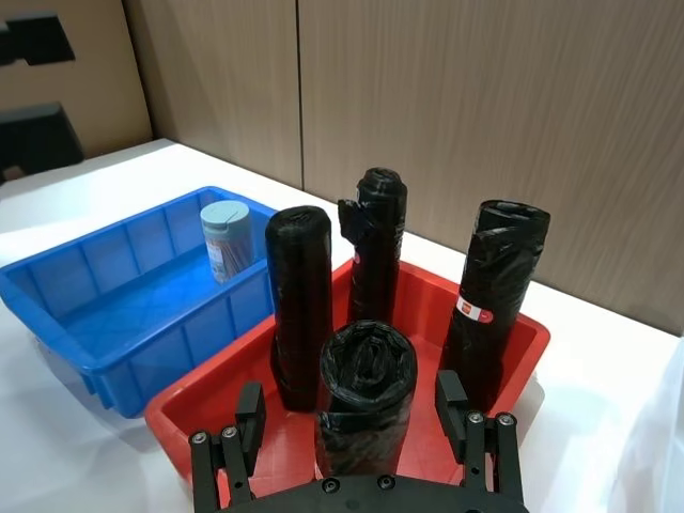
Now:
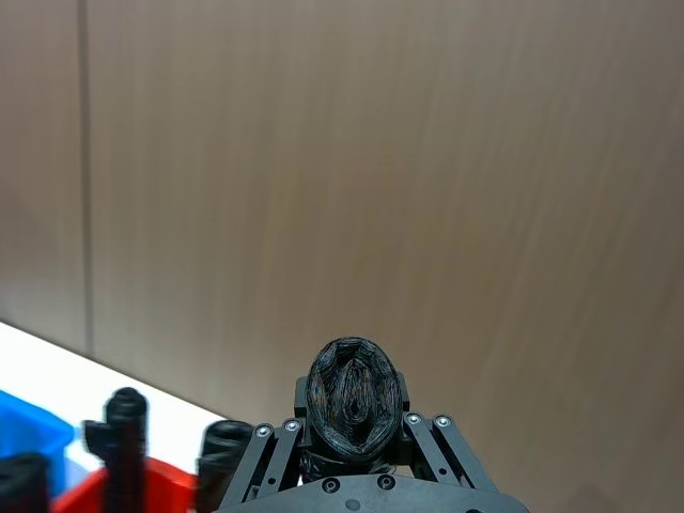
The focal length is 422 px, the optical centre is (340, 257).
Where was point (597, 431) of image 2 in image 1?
out of view
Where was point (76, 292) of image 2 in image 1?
[289, 120]
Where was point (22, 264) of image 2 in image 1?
[238, 98]
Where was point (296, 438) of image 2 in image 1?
on the gripper
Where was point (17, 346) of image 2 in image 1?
[241, 180]
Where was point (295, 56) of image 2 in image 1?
out of view
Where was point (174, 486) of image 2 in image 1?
[425, 286]
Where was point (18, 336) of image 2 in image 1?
[239, 172]
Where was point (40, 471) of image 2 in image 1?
[321, 222]
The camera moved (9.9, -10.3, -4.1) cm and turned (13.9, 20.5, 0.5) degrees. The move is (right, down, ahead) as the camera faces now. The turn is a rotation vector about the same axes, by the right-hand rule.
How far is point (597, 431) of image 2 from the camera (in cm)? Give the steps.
Match in image 1: out of view, so can't triangulate
Depth: about 41.6 cm
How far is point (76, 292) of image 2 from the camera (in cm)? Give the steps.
Match in image 1: (289, 120)
Lens distortion: small
With the camera's turn undone = (289, 120) rotated by (-13.9, -20.5, -0.5) degrees = (127, 220)
Disparity in y = 220 - 292 = -72 px
Pixels from centre = 220 - 257 = -37 px
Depth = (focal length * move down - pixels from centre * move ahead) / disparity = (422 * (-10.3) - (-37) * (-4.1)) / (-72) = (-4346.6 - 151.7) / (-72) = -4498.3 / (-72) = 62.5 cm
